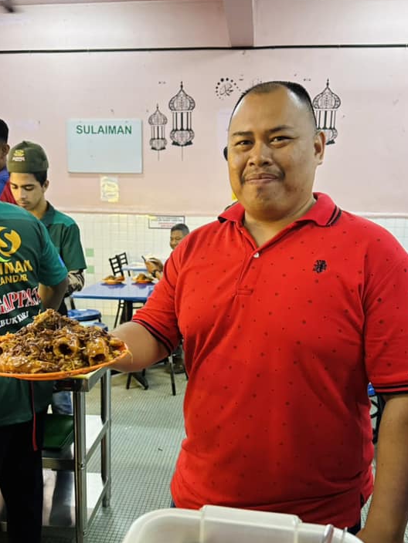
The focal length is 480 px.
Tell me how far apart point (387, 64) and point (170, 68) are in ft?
8.58

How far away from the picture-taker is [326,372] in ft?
3.31

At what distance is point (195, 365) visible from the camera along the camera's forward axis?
3.75 feet

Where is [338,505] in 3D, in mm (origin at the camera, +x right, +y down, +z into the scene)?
(299, 520, 1035)

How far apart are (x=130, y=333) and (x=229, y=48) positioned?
225 inches

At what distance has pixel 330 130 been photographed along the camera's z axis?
20.1 feet

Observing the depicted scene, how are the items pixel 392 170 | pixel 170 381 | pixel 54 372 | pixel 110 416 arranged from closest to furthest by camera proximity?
1. pixel 54 372
2. pixel 110 416
3. pixel 170 381
4. pixel 392 170

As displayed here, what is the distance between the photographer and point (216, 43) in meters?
6.13

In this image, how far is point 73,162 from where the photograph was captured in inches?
253

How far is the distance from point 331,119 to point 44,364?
228 inches

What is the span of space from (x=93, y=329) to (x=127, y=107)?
223 inches

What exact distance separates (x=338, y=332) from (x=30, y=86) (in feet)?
21.4

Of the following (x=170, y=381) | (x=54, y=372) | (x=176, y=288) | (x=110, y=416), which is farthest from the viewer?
(x=170, y=381)

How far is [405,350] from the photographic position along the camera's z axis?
0.96 meters

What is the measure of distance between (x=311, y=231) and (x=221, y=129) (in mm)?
5386

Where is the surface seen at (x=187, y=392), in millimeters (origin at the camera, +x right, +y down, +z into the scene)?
(-42, 303, 1176)

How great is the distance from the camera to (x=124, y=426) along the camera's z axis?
3.44 m

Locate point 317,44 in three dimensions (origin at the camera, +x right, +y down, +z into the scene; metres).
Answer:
(1.35, -2.71, 6.03)

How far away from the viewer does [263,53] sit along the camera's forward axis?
611 centimetres

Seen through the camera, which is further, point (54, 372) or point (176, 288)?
point (176, 288)

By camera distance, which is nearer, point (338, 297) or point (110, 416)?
point (338, 297)

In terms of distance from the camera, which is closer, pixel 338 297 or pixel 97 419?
pixel 338 297

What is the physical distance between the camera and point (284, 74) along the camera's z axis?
6.12 meters
